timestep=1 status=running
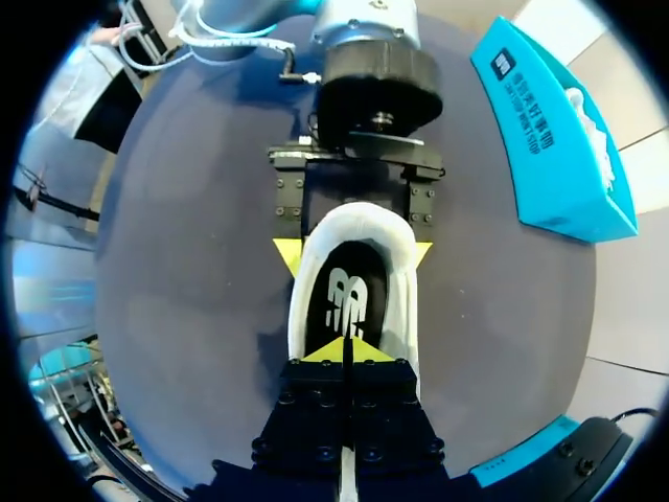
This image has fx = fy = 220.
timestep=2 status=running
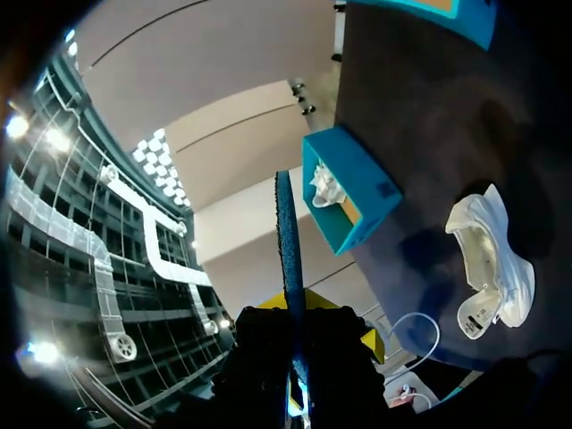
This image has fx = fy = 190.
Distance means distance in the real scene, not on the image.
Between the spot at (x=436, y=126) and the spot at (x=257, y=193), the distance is 79 inches.
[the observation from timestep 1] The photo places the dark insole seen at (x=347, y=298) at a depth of 6 inches.
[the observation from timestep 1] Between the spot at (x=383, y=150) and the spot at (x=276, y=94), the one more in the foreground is the spot at (x=383, y=150).
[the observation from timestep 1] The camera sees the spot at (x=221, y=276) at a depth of 8 inches.
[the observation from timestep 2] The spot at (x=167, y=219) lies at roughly 211 inches from the camera.
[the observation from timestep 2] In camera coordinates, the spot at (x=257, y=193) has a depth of 84 inches.
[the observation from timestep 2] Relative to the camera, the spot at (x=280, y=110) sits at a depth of 84 inches.
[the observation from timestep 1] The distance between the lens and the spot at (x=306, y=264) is 4 inches.
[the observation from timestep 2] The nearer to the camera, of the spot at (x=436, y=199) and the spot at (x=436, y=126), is the spot at (x=436, y=126).
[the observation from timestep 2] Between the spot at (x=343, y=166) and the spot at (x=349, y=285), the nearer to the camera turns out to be the spot at (x=343, y=166).
